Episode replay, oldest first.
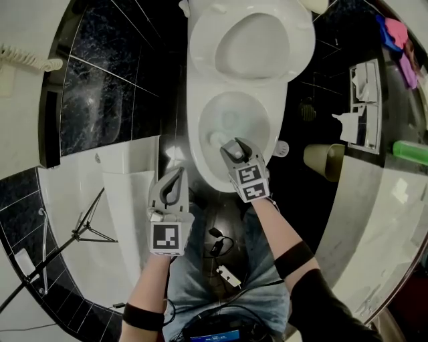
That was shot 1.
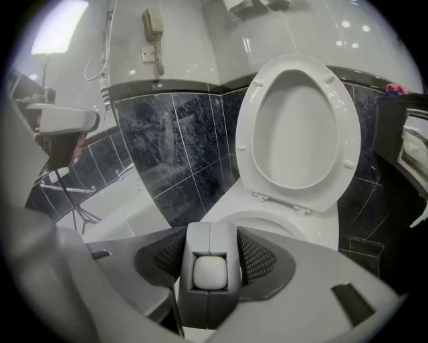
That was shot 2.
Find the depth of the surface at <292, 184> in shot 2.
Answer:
24.0 cm
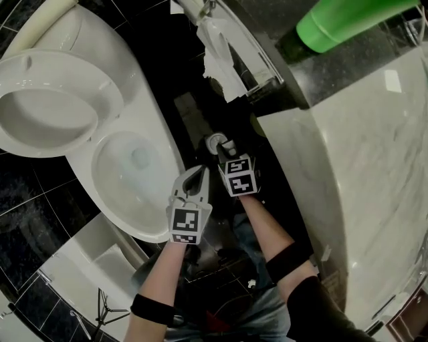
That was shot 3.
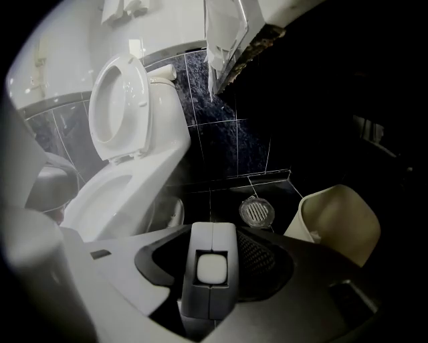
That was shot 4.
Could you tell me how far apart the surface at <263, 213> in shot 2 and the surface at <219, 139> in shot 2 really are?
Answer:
49.4 cm
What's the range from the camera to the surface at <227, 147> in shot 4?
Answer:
62.4 cm
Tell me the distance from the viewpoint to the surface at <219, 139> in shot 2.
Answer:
62.5 cm
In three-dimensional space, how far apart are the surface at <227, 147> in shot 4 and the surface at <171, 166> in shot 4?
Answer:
41.1 cm
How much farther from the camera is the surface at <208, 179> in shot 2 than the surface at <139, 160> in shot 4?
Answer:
31.4 cm
